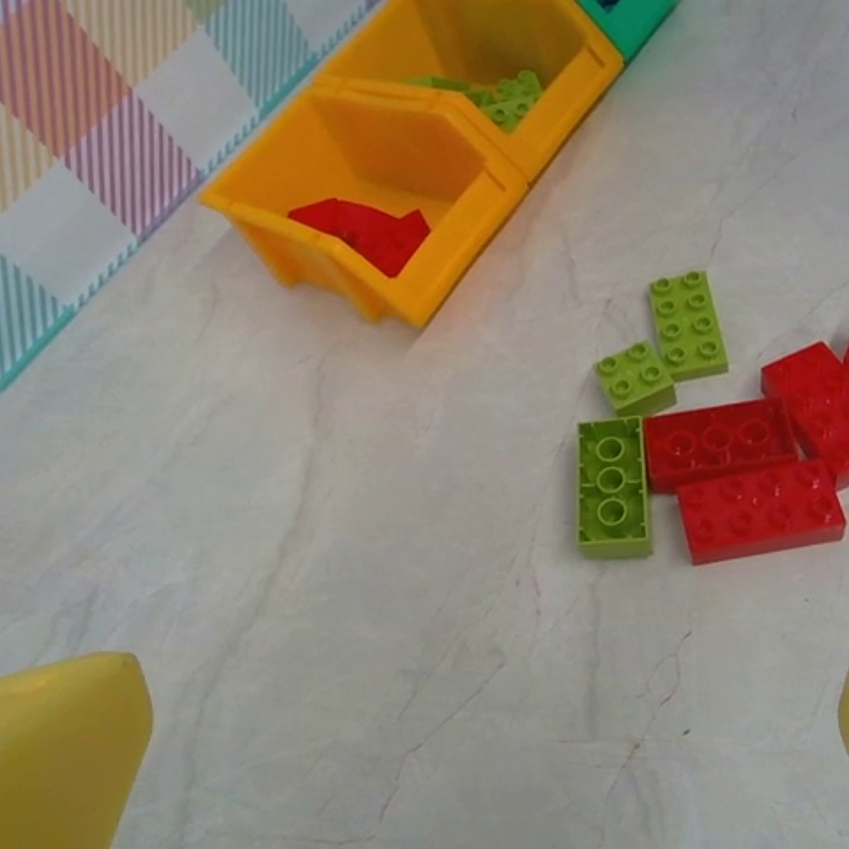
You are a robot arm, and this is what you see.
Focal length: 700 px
- Estimate the left/right move needed to align the gripper with the orange plastic bin at (552, 98). In centimeters, please.
- Should be 4.2 cm to the right.
- How far in front of the end effector tip, along its axis, is the orange plastic bin at (552, 98) in centimeters?
- Approximately 42.7 cm.
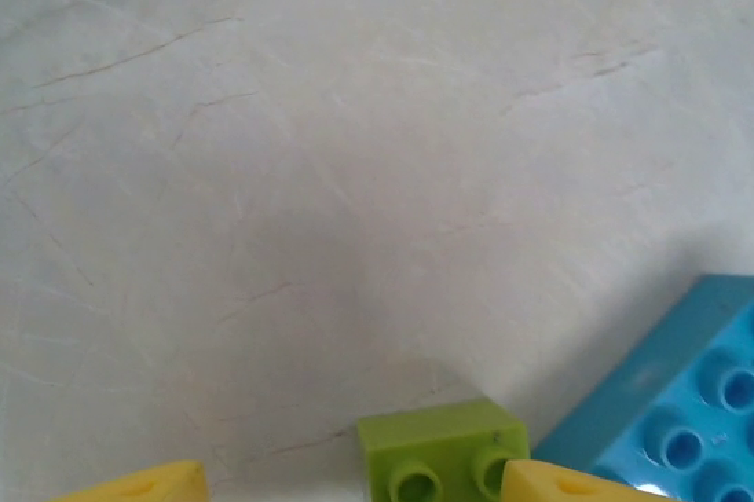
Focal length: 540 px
- Estimate the left/right move needed to align the gripper with the blue brick at (701, 414). In centimeters, please.
- Should be 6.9 cm to the right.
- How far in front of the end effector tip, along its axis, is the blue brick at (701, 414) in centimeters?
- Approximately 1.6 cm.
